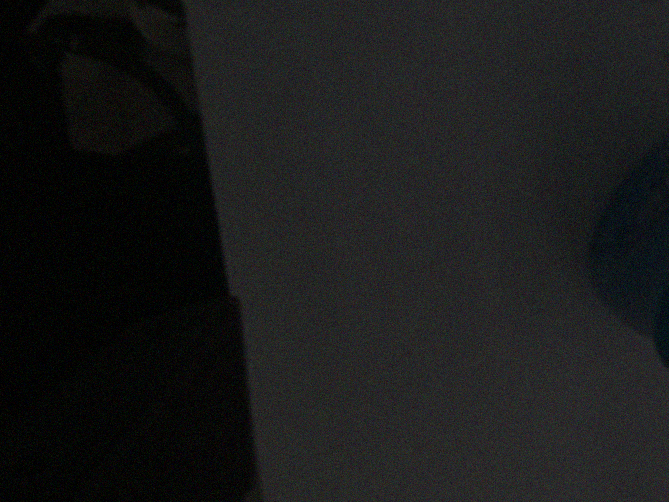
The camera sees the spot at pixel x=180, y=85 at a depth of 37.7 in.
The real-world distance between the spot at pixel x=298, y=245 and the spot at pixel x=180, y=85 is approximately 25.6 in.
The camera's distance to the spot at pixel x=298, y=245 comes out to 13.8 in.
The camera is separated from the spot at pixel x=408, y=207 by 13.4 in.
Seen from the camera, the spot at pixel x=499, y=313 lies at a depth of 13.2 in.
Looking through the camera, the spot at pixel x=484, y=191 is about 13.1 in away.
